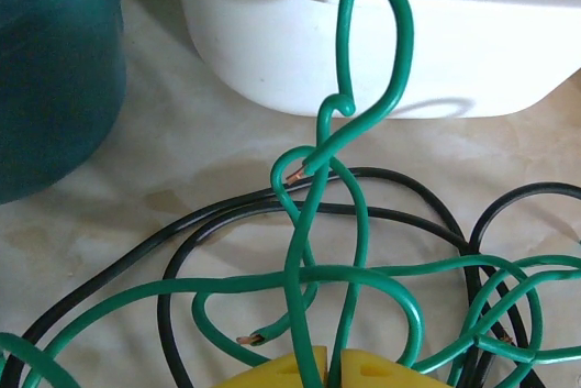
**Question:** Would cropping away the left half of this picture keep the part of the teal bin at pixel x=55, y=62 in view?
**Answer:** No.

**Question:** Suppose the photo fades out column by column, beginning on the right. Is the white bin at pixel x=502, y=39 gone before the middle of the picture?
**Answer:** Yes.

